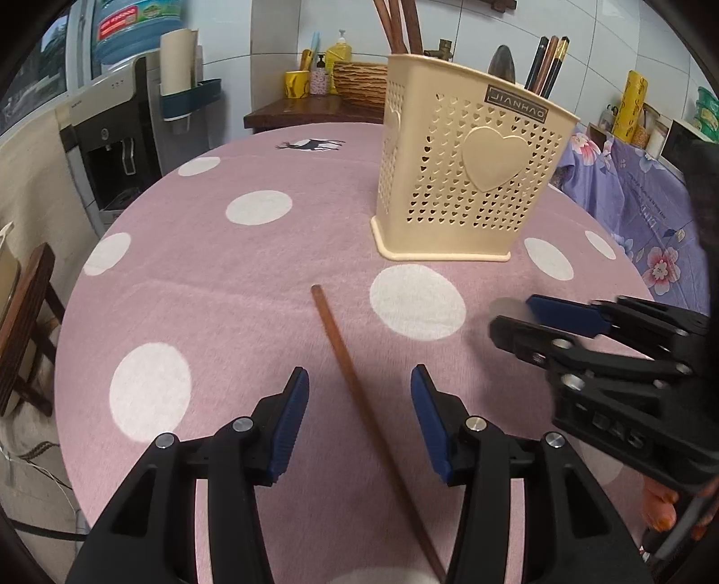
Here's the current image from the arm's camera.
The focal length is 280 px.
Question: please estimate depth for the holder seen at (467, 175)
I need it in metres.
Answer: about 0.165 m

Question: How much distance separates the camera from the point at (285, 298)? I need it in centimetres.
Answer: about 18.6 cm

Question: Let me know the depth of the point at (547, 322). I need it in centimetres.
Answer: about 14.4 cm

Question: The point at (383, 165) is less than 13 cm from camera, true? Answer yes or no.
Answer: no

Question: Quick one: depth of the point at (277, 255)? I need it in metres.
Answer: about 0.214 m

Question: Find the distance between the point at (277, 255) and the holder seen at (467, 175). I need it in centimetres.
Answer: about 15.7 cm

